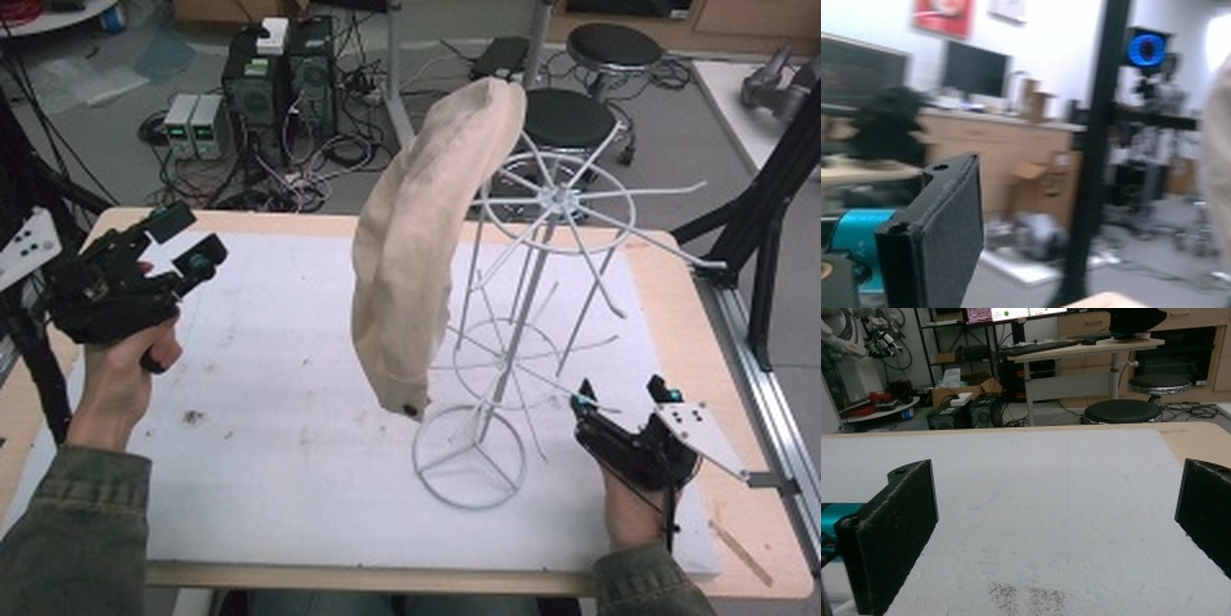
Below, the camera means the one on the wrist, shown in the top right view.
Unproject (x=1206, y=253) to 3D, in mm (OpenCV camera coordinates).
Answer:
(1485, 822, 3342)

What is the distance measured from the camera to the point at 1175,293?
8.239 ft

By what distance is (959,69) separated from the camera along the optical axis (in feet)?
11.34

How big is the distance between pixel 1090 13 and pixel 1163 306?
313.6 centimetres

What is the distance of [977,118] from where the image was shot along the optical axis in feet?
10.40

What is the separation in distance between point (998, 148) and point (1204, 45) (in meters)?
3.84

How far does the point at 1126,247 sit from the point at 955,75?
6.236 feet

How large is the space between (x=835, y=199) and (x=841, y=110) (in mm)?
386

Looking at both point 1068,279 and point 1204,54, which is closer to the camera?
point 1068,279

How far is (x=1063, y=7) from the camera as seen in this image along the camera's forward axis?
4.15 meters

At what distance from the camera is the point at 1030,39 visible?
12.978ft

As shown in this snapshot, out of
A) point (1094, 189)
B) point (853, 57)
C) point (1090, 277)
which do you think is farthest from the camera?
point (1090, 277)

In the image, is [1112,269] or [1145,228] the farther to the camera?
[1145,228]

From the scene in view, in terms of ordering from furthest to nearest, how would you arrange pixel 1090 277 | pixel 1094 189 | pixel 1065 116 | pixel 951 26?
1. pixel 1065 116
2. pixel 951 26
3. pixel 1090 277
4. pixel 1094 189

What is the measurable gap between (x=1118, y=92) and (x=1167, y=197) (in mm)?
3904

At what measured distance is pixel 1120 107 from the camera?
148.4 centimetres

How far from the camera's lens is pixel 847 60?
6.108 ft

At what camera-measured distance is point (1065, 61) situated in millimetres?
4262

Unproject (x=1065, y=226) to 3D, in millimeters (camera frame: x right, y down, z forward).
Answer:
(313, 565, 3300)

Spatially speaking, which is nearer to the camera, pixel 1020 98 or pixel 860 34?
pixel 860 34

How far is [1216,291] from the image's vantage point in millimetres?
2608

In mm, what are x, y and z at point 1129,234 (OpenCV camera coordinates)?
(915, 703, 3643)

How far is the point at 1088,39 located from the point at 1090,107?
3.09 meters
